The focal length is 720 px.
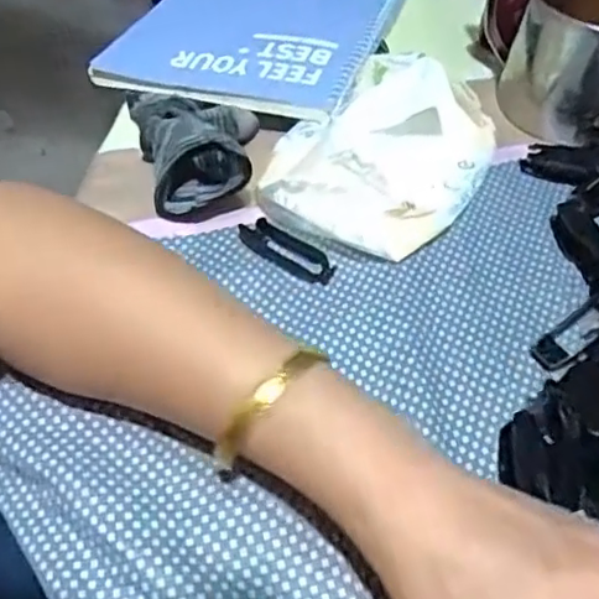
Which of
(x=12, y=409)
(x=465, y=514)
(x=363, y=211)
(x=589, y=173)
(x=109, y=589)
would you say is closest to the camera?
(x=465, y=514)

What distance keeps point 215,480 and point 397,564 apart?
0.316 feet

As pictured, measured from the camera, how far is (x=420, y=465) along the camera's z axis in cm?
25.2

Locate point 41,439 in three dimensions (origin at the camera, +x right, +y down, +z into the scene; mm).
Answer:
(-113, 61, 320)

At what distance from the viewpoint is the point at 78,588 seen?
0.286 meters

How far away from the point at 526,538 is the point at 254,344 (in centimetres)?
11.7

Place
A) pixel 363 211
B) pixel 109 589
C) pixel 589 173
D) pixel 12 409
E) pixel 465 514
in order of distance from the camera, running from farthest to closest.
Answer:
pixel 589 173
pixel 363 211
pixel 12 409
pixel 109 589
pixel 465 514

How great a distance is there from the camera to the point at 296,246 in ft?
1.296

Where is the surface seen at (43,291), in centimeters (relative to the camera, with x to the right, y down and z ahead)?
(-10.5, -0.3, 29.2)

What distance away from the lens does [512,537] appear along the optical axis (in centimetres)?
23.9

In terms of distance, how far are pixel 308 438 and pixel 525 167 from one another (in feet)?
0.906

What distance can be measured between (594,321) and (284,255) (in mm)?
161

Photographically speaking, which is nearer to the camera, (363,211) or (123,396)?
(123,396)

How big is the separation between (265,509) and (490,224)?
8.21 inches

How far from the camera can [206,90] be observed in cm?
45.9

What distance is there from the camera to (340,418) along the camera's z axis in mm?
258

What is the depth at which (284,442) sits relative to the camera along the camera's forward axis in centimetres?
26.0

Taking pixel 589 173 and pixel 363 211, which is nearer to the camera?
pixel 363 211

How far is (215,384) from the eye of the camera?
292 millimetres

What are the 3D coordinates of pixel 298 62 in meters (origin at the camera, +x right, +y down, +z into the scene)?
(0.000, -0.158, 0.469)

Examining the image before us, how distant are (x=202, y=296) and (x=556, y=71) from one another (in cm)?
30.5

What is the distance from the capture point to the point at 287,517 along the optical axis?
0.998 feet

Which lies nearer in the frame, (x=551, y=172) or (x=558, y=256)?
(x=558, y=256)
